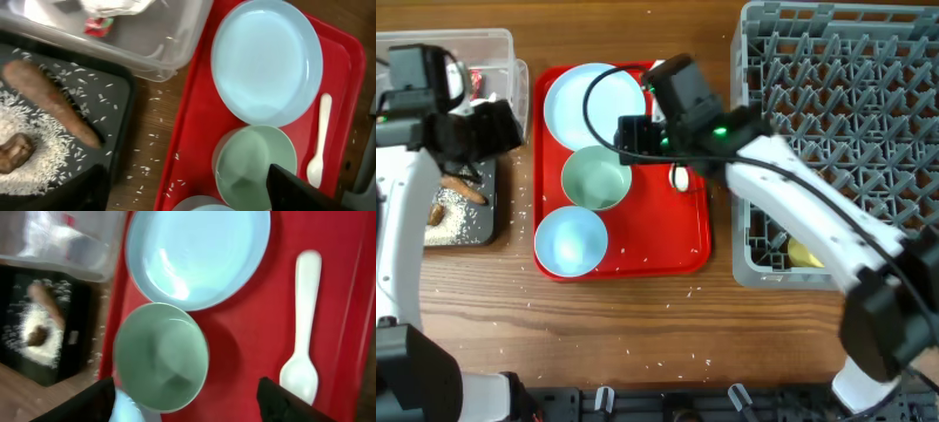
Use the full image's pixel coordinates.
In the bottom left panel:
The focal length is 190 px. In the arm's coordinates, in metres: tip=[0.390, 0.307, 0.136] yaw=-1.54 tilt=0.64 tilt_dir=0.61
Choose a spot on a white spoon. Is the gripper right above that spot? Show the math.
White spoon: at (303, 328)
Where the gripper would land: (231, 355)
Gap right in the picture ≈ 0.072 m
Gap up in the picture ≈ 0.031 m
Picture right, in the arm's axes = (cos(yaw), sin(yaw)) = (cos(-1.54), sin(-1.54)) = (0.031, -1.000)
Picture up, in the arm's axes = (-sin(yaw), cos(yaw)) = (1.000, 0.031)
Move = gap right × picture right + gap up × picture up = 0.072 × (0.031, -1.000) + 0.031 × (1.000, 0.031) = (0.033, -0.071) m
New position = tip + move = (0.390, 0.307) + (0.033, -0.071) = (0.423, 0.236) m
Distance to move = √(0.033² + (-0.071)²) = 0.078 m
Lined up (within 0.02 m)? 0.078 ≥ 0.02, so no
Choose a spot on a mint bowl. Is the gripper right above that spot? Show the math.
Mint bowl: at (160, 357)
Where the gripper would land: (231, 355)
Gap right in the picture ≈ -0.093 m
Gap up in the picture ≈ -0.007 m
Picture right, in the arm's axes = (cos(yaw), sin(yaw)) = (cos(-1.54), sin(-1.54)) = (0.031, -1.000)
Picture up, in the arm's axes = (-sin(yaw), cos(yaw)) = (1.000, 0.031)
Move = gap right × picture right + gap up × picture up = -0.093 × (0.031, -1.000) + (-0.007) × (1.000, 0.031) = (-0.010, 0.093) m
New position = tip + move = (0.390, 0.307) + (-0.010, 0.093) = (0.380, 0.400) m
Distance to move = √((-0.010)² + 0.093²) = 0.094 m
Lined up (within 0.02 m)? 0.094 ≥ 0.02, so no
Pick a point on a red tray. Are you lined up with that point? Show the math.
Red tray: at (235, 328)
Where the gripper would land: (231, 355)
Gap right in the picture ≈ 0.006 m
Gap up in the picture ≈ 0.032 m
Picture right, in the arm's axes = (cos(yaw), sin(yaw)) = (cos(-1.54), sin(-1.54)) = (0.031, -1.000)
Picture up, in the arm's axes = (-sin(yaw), cos(yaw)) = (1.000, 0.031)
Move = gap right × picture right + gap up × picture up = 0.006 × (0.031, -1.000) + 0.032 × (1.000, 0.031) = (0.032, -0.005) m
New position = tip + move = (0.390, 0.307) + (0.032, -0.005) = (0.422, 0.302) m
Distance to move = √(0.032² + (-0.005)²) = 0.032 m
Lined up (within 0.02 m)? 0.032 ≥ 0.02, so no
